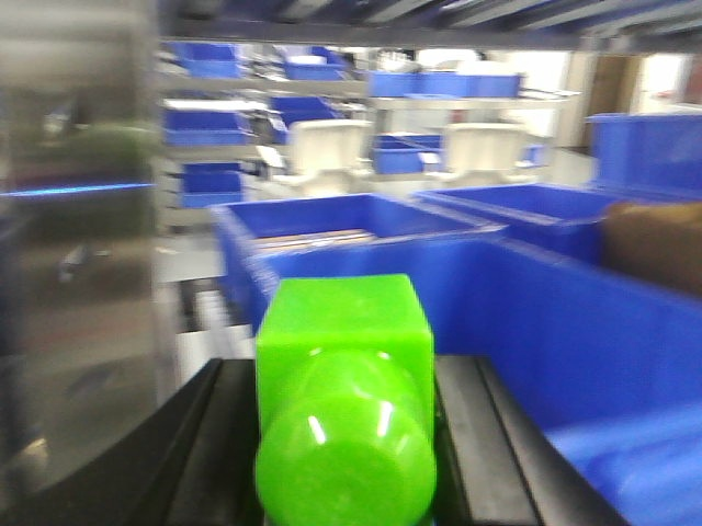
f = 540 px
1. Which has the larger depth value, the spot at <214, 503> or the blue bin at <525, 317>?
The blue bin at <525, 317>
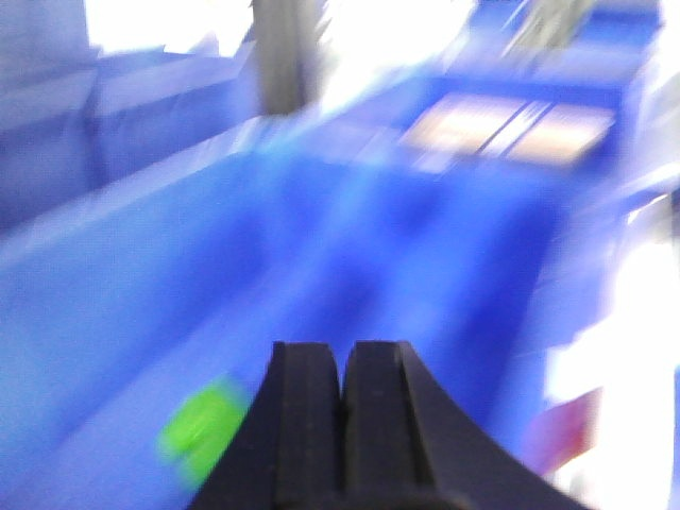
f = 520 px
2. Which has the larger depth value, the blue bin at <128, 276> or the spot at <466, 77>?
The spot at <466, 77>
